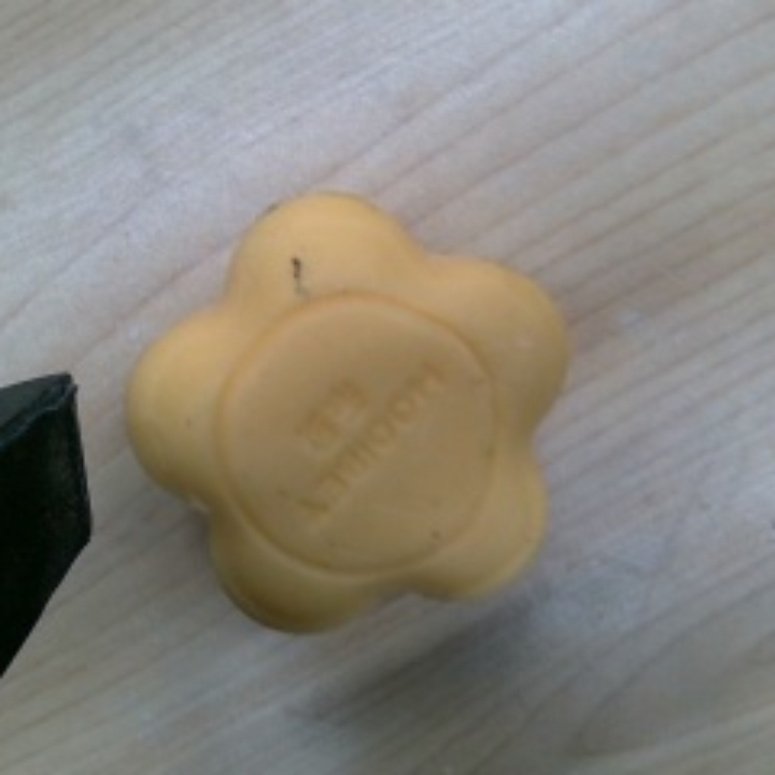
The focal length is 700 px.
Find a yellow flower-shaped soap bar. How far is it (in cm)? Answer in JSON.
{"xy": [337, 402], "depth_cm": 9.0}
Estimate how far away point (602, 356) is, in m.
0.128
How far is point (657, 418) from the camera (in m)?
0.130
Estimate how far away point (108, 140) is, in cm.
12.0
